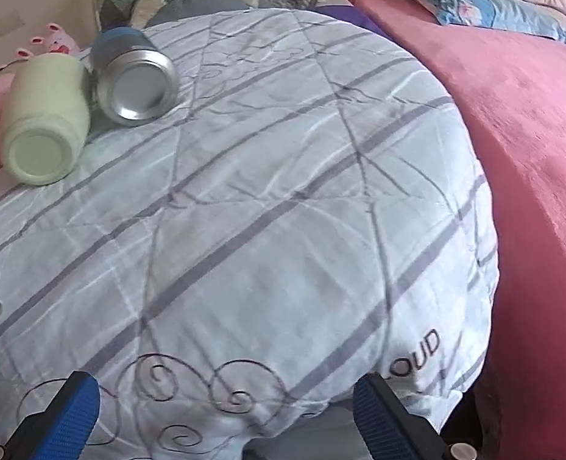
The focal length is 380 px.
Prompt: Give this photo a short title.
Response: Gripper over a quilted bed

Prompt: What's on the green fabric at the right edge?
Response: The fabric along the right edge is pinkish red, not green, and a blue patterned cloth lies on it at the top.

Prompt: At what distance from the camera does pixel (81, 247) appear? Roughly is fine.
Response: 0.18 m.

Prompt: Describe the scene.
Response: A pale quilted cover with grey stripes and curly swirls fills most of the view, with two gripper fingers at the bottom. A pale green cylindrical object and a dark can with a silver end lie at the upper left, near a small pink toy. Pinkish-red fabric runs down the right side.

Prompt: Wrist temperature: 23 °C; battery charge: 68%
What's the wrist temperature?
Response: The wrist temperature is 23 °C.

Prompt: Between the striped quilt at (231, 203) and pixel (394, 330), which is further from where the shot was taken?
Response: The striped quilt at (231, 203).

